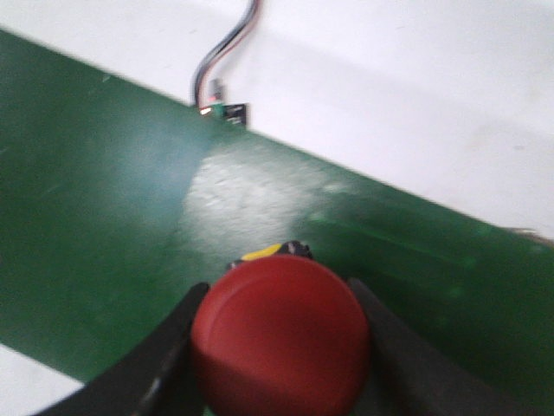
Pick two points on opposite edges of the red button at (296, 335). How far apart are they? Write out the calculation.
True size: about 3.6 cm
Edges: (191, 335), (369, 335)
Size in pixels = 369 - 191 = 178 px
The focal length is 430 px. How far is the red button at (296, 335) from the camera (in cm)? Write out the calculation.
Distance from the camera = focal length * true size / size in pixels = 430 * 3.6 / 178 = 8.7 cm
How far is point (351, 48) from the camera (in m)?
0.283
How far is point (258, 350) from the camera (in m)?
0.081
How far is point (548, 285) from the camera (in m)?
0.198
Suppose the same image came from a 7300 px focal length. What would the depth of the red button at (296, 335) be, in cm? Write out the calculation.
Distance from the camera = focal length * true size / size in pixels = 7300 * 3.6 / 178 = 147.6 cm
